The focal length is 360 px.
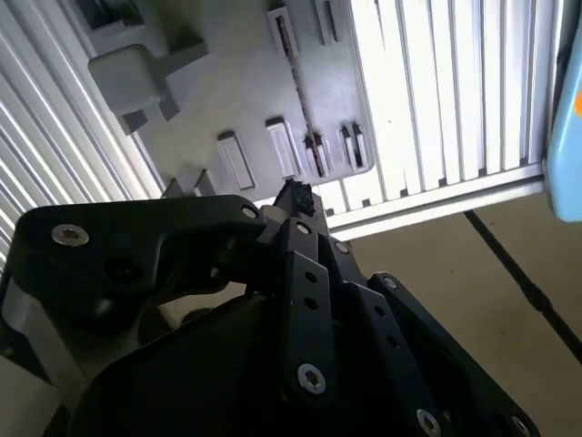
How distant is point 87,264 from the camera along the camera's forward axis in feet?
0.216

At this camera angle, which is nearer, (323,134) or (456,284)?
(323,134)

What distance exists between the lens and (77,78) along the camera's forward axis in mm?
314

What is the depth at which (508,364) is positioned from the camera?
167.3cm

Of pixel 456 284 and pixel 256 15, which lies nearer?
pixel 256 15

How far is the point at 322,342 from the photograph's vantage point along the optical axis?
0.236 feet

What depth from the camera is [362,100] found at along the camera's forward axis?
31.7 centimetres

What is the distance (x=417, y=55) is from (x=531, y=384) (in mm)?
2032

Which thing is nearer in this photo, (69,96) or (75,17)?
(75,17)

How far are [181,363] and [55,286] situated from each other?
2.6 centimetres

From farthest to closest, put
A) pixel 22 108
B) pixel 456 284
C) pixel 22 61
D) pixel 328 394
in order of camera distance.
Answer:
pixel 456 284 → pixel 22 108 → pixel 22 61 → pixel 328 394

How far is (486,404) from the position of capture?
0.079 metres

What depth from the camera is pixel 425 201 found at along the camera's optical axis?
0.379 m

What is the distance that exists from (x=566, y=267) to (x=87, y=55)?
5.025ft

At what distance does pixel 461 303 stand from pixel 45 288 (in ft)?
5.354

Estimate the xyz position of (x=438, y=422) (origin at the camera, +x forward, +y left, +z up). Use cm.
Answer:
(6.5, -2.7, -3.8)

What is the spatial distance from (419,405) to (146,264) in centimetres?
5.9

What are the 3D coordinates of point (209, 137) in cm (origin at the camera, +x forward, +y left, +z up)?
(33.5, 7.5, 7.4)

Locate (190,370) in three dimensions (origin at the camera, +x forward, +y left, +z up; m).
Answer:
(0.062, 0.017, -0.026)

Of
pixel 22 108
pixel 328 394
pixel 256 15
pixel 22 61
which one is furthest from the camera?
pixel 22 108

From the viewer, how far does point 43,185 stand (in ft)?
1.210

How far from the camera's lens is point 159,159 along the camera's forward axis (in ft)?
1.140
